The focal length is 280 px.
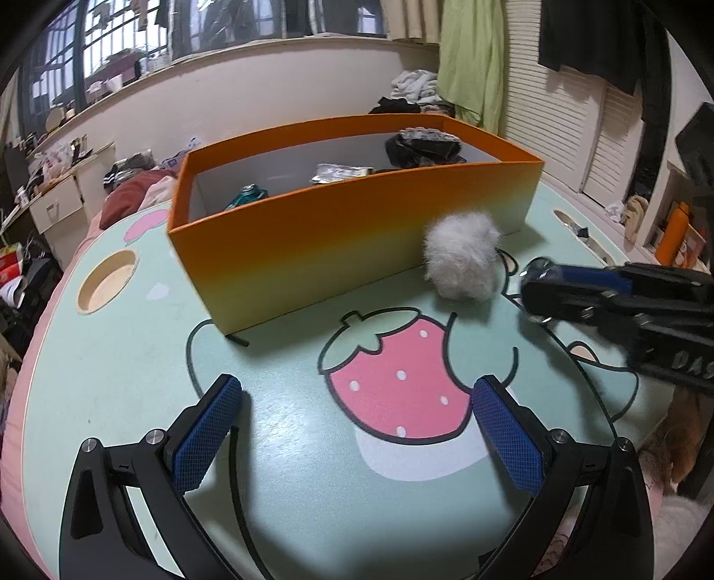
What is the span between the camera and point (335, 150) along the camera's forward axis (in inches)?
8.39

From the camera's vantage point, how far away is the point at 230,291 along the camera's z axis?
11.6 centimetres

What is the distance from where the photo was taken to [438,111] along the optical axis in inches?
43.95

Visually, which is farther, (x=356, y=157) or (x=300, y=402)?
(x=356, y=157)

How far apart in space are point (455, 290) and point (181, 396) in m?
0.149

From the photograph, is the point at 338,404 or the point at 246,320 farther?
the point at 246,320

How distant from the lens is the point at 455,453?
97 mm

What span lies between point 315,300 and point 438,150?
0.141 metres

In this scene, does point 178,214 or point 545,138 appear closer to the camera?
point 178,214

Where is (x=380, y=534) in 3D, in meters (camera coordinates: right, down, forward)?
(0.010, 0.088, 0.075)

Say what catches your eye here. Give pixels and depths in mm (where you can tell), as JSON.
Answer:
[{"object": "orange box", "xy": [357, 232], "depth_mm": 126}, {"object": "fluffy ball", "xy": [462, 263], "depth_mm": 121}, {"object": "round cutout", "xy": [107, 281]}]

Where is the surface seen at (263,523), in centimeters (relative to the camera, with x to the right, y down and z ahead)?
(-3.6, 8.7, 7.6)

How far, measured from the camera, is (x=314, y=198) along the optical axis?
0.102 metres

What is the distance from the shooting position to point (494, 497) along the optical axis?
0.081 meters

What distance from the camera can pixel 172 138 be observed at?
0.995m

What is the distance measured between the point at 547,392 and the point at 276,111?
59.46 inches

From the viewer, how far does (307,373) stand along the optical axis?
12.3 cm

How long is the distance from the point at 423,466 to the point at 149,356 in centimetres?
15.3
